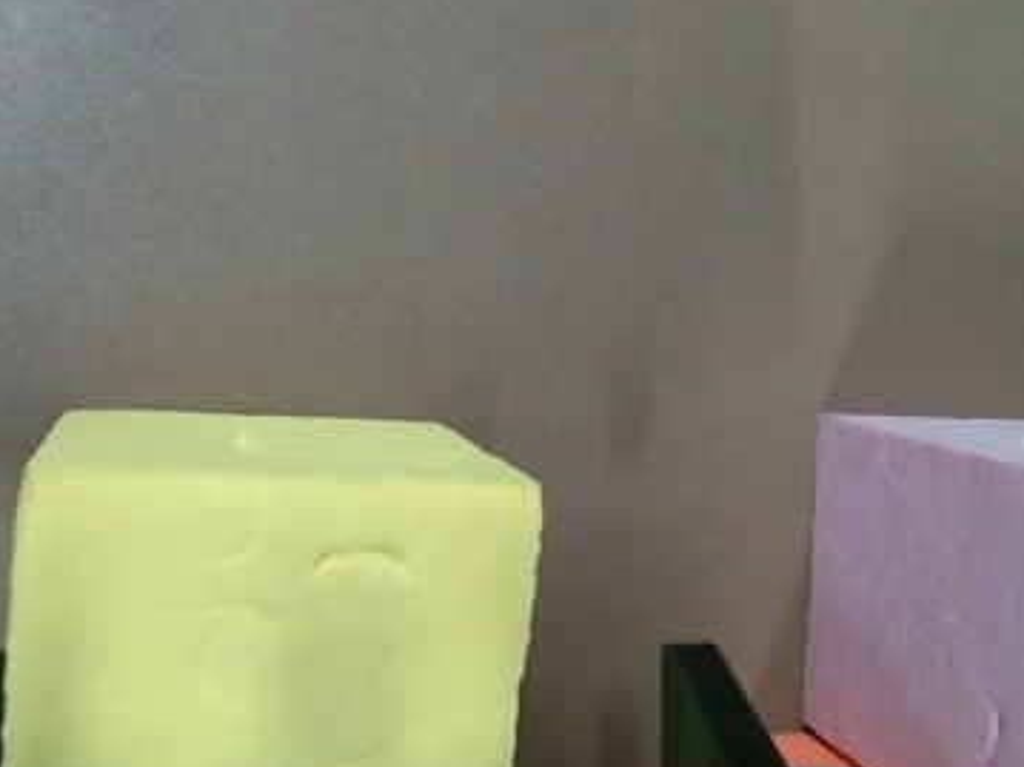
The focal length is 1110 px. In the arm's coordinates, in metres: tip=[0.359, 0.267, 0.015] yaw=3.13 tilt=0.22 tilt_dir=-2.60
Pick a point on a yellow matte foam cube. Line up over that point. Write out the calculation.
Yellow matte foam cube: at (275, 611)
Going straight down, the gripper lands at: (338, 663)
Error right in the picture ~ -0.011 m
Error up in the picture ~ 0.020 m
Picture right, in the arm's axes = (cos(yaw), sin(yaw)) = (cos(3.13), sin(3.13)) = (-1.000, 0.012)
Picture up, in the arm's axes = (-sin(yaw), cos(yaw)) = (-0.012, -1.000)
Move = error right * picture right + error up * picture up = -0.011 * (-1.000, 0.012) + 0.020 * (-0.012, -1.000) = (0.011, -0.020) m
New position = tip + move = (0.359, 0.267) + (0.011, -0.020) = (0.370, 0.247) m
Distance to move = sqrt(0.011**2 + (-0.020)**2) = 0.023 m
Lined up before moving (within 0.02 m)? 0.023 >= 0.02, so no
